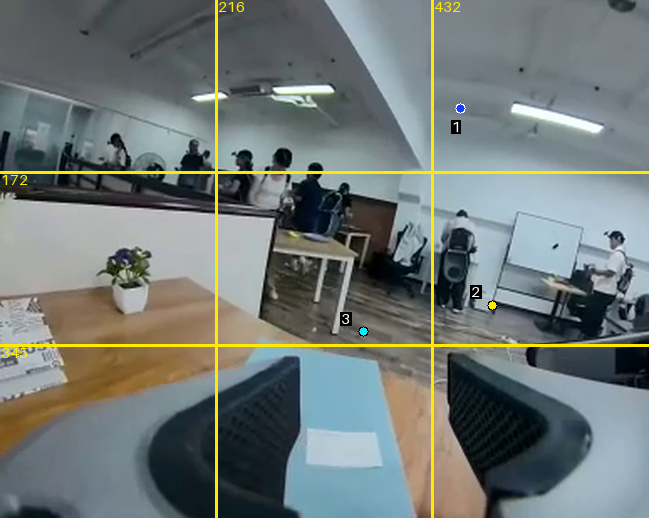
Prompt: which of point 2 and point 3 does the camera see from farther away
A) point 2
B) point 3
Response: A

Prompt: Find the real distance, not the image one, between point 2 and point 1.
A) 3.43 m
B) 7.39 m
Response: A

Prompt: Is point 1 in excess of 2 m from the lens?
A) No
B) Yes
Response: B

